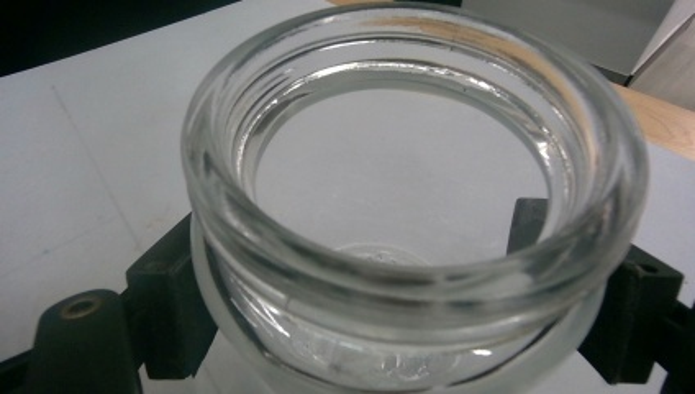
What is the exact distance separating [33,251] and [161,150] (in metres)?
0.10

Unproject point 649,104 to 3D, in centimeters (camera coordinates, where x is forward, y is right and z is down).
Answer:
(29.2, 25.0, -7.6)

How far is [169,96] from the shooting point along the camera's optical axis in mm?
300

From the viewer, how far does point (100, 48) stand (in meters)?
0.36

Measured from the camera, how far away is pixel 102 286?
0.609ft

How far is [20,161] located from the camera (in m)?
0.25

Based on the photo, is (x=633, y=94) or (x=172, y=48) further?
(x=172, y=48)

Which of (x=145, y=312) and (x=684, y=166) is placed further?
(x=684, y=166)

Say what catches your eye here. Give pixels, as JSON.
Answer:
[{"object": "clear glass jar", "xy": [410, 187]}]

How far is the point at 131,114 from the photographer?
0.937ft

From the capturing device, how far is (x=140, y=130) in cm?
27.1

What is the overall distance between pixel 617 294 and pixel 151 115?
1.019 feet

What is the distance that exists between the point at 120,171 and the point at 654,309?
27.9 cm

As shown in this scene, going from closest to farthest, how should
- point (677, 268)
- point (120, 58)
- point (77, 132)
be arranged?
point (677, 268) < point (77, 132) < point (120, 58)

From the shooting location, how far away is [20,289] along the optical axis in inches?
7.32

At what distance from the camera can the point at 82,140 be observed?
0.27 meters

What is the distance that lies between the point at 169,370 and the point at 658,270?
0.317 feet

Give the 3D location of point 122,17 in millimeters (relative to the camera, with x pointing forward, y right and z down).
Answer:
(402, -255, -204)
